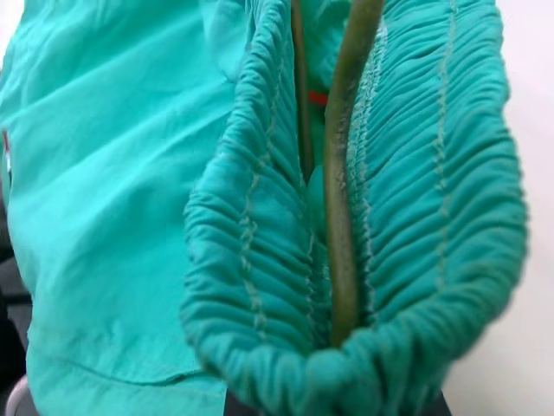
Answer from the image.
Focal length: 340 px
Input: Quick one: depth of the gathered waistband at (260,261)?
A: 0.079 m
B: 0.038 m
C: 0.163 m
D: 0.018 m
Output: A
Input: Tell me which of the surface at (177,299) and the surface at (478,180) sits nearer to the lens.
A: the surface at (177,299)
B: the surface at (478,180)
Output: B
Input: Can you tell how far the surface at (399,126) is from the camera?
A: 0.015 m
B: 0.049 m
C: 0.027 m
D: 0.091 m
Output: D
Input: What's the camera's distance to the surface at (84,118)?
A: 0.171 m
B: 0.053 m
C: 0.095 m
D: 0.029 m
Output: A
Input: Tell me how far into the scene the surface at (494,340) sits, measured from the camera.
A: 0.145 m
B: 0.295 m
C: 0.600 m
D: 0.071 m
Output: A
